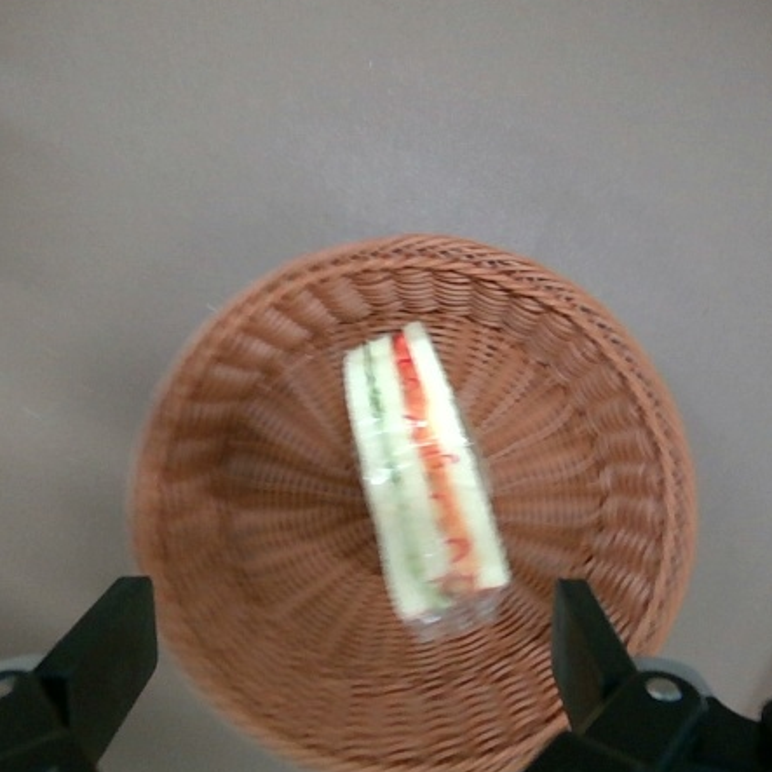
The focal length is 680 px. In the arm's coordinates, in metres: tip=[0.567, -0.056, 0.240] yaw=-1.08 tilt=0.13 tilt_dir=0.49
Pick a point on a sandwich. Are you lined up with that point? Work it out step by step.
Sandwich: at (422, 469)
Where the gripper would land: (381, 475)
Error right in the image ≈ 0.019 m
Error up in the image ≈ 0.004 m
Image right, in the arm's axes = (cos(yaw), sin(yaw)) = (cos(-1.08), sin(-1.08)) = (0.471, -0.882)
Image up, in the arm's axes = (-sin(yaw), cos(yaw)) = (0.882, 0.471)
Move = error right × image right + error up × image up = 0.019 × (0.471, -0.882) + 0.004 × (0.882, 0.471) = (0.012, -0.015) m
Target = tip + move = (0.567, -0.056) + (0.012, -0.015) = (0.579, -0.071) m
Distance to move = √(0.012² + (-0.015)²) = 0.019 m
Lined up (within 0.02 m)? 0.019 < 0.02, so yes
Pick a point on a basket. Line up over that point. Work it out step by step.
Basket: at (248, 469)
Where the gripper would land: (381, 475)
Error right in the image ≈ -0.080 m
Error up in the image ≈ -0.012 m
Image right, in the arm's axes = (cos(yaw), sin(yaw)) = (cos(-1.08), sin(-1.08)) = (0.471, -0.882)
Image up, in the arm's axes = (-sin(yaw), cos(yaw)) = (0.882, 0.471)
Move = error right × image right + error up × image up = -0.080 × (0.471, -0.882) + (-0.012) × (0.882, 0.471) = (-0.048, 0.065) m
Target = tip + move = (0.567, -0.056) + (-0.048, 0.065) = (0.519, 0.009) m
Distance to move = √((-0.048)² + 0.065²) = 0.081 m
Already lined up (within 0.02 m)? 0.081 ≥ 0.02, so no
